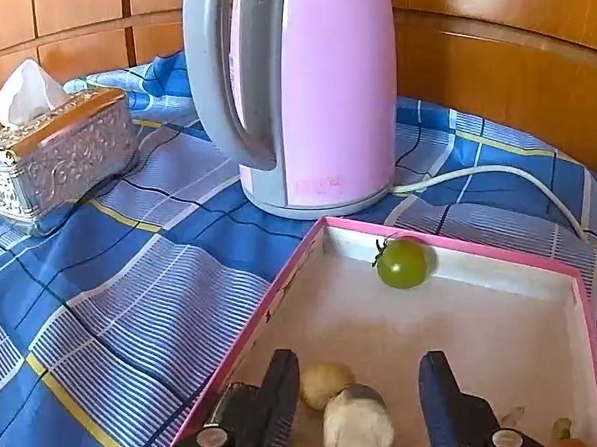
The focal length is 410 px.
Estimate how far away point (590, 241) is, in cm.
33.8
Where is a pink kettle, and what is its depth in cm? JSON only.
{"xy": [288, 45], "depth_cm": 24.6}
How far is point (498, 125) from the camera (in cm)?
43.7
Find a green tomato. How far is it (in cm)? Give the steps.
Position in the image: (398, 263)
Opposite edges: (374, 267), (425, 259)
Span in the image = sqrt((425 - 374)^2 + (267 - 259)^2) = 52 px
Actual span ≈ 3.3 cm
Distance = focal length * actual span / span in the image = 410 * 3.3 / 52 = 26.0 cm
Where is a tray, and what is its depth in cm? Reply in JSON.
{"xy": [509, 317], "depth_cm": 25.0}
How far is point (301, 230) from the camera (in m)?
0.32
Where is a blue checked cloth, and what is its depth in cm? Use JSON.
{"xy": [20, 355], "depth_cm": 19.8}
